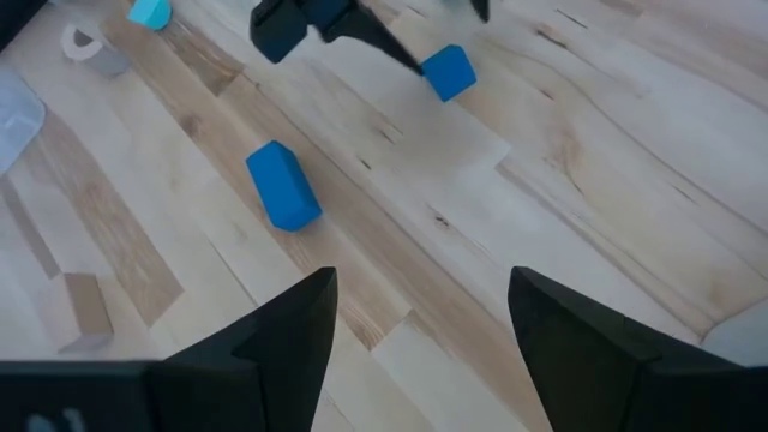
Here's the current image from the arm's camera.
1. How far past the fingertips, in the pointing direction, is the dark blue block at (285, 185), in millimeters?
181 mm
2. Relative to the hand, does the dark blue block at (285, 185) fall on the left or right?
left
